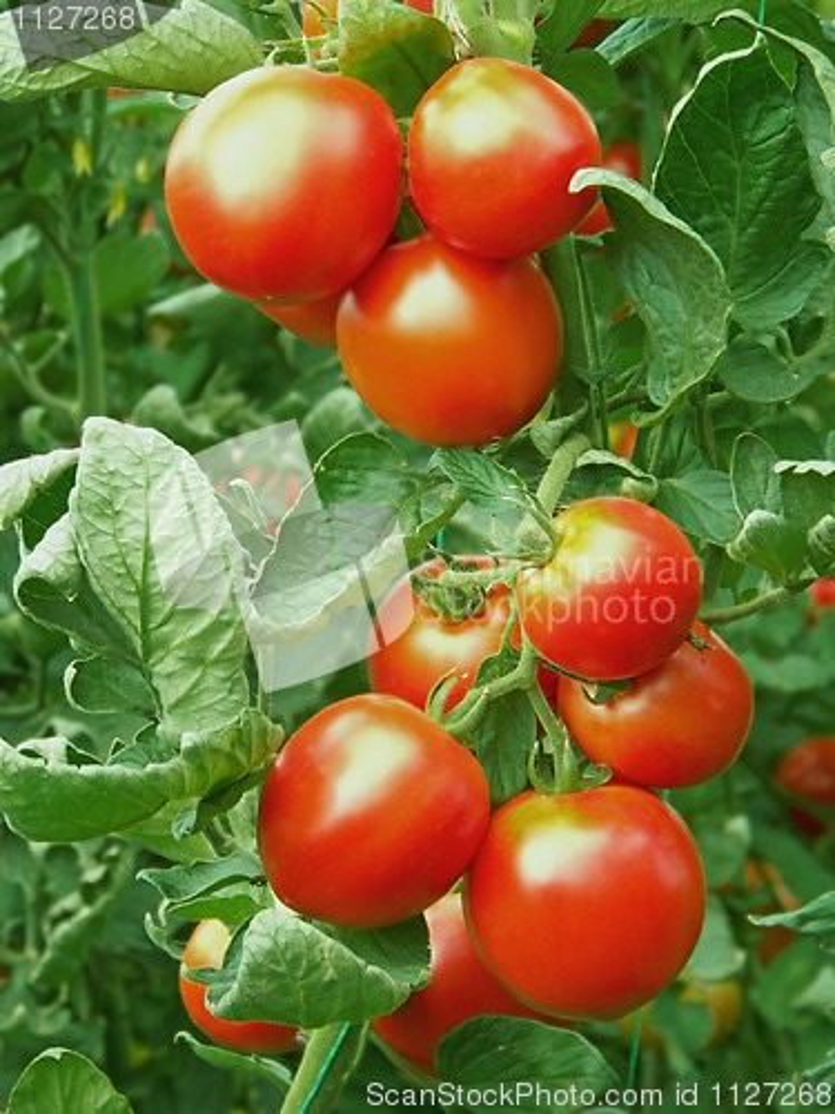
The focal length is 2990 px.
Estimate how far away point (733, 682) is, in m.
0.910
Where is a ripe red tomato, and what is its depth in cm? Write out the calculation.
Position in the image: (586, 898)
Edges: (475, 939), (700, 861)
Size in pixels = sqrt((700 - 475)**2 + (939 - 861)**2) = 238 px
Physical size ~ 7.0 cm
Distance from the camera = focal length * physical size / size in pixels = 2990 * 7.0 / 238 = 87.9 cm
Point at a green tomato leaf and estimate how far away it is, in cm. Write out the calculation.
Position in the image: (163, 571)
Edges: (107, 419), (217, 727)
Size in pixels = sqrt((217 - 107)**2 + (727 - 419)**2) = 327 px
Physical size ~ 9.2 cm
Distance from the camera = focal length * physical size / size in pixels = 2990 * 9.2 / 327 = 84.1 cm
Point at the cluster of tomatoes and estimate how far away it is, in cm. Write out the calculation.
Position in the image: (535, 849)
Edges: (379, 1032), (669, 524)
Size in pixels = sqrt((669 - 379)**2 + (1032 - 524)**2) = 585 px
Physical size ~ 17.1 cm
Distance from the camera = focal length * physical size / size in pixels = 2990 * 17.1 / 585 = 87.4 cm
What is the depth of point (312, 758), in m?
0.868
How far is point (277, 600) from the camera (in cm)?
88.2
